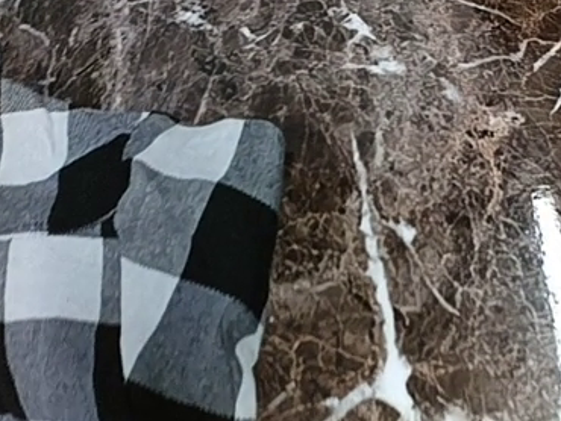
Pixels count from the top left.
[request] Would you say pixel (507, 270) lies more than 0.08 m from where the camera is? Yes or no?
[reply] yes
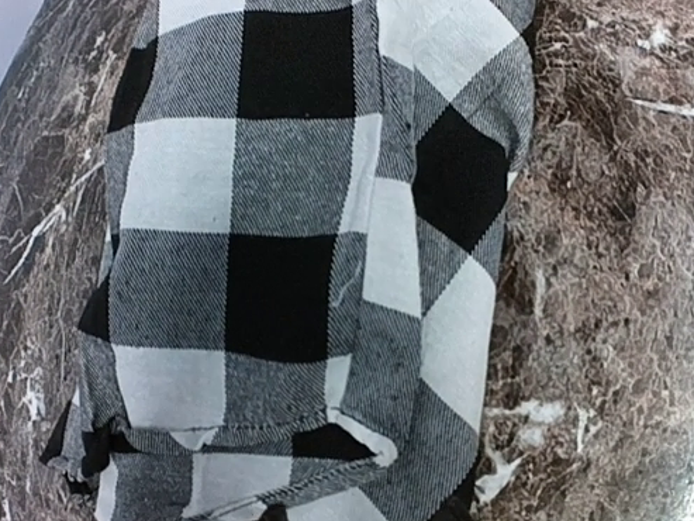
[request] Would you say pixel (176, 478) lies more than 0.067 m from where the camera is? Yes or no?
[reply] yes
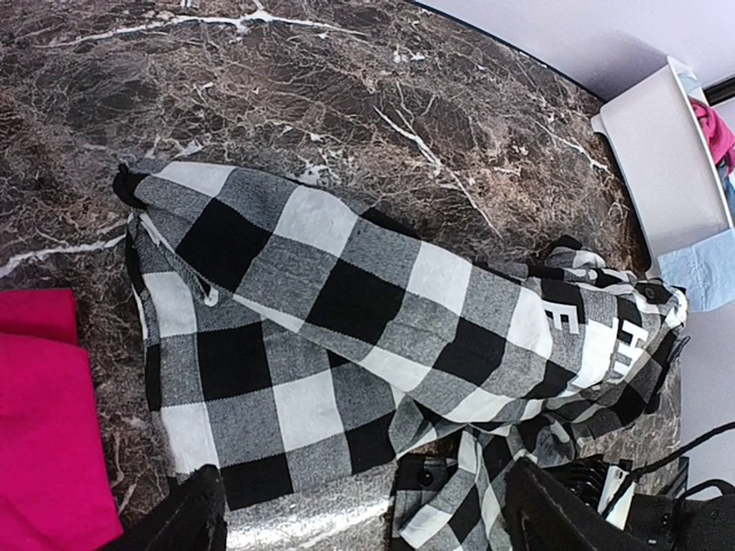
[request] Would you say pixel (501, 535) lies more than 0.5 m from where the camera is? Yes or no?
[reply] no
